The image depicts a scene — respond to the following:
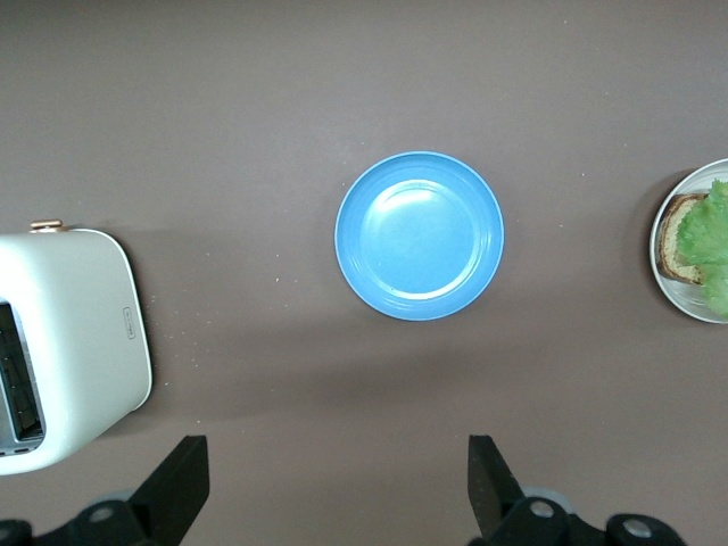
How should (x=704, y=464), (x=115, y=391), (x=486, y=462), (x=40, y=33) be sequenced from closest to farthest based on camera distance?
(x=486, y=462) < (x=115, y=391) < (x=40, y=33) < (x=704, y=464)

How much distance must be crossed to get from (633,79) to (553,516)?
579mm

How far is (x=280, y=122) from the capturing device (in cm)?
52.3

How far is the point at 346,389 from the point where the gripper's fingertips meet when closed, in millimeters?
408

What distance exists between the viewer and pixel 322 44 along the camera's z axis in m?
0.513

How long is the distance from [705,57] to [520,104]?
0.733 feet

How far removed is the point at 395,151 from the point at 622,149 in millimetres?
276

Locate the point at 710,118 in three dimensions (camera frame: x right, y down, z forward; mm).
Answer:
(411, -191, 525)

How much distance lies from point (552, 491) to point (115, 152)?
27.65 inches

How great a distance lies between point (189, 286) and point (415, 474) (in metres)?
0.380

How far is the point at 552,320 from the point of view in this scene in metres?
0.554

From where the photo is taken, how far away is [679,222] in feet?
1.700

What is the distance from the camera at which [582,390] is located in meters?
0.565

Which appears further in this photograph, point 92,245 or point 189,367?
point 189,367

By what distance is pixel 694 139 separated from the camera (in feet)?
1.733

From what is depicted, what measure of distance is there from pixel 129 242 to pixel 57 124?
0.527ft

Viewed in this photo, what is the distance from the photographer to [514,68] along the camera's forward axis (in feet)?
1.697

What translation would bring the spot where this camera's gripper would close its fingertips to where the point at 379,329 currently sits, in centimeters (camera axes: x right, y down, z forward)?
(2.5, 0.3, 39.0)

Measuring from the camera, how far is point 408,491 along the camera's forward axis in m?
0.581

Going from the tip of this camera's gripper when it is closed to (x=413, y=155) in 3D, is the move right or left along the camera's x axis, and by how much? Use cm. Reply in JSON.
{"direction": "right", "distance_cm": 6.3}

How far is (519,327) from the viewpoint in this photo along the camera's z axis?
21.85 inches

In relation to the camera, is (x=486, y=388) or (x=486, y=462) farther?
(x=486, y=388)

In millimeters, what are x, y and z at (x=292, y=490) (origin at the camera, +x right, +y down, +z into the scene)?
(-99, 283, 581)

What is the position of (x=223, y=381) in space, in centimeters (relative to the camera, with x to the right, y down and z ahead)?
(-18.4, 13.3, 56.2)

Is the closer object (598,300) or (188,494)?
(188,494)

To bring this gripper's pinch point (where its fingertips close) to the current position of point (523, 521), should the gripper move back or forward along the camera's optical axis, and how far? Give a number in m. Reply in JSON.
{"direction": "back", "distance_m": 0.065}

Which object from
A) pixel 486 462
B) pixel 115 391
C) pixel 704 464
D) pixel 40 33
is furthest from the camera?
pixel 704 464
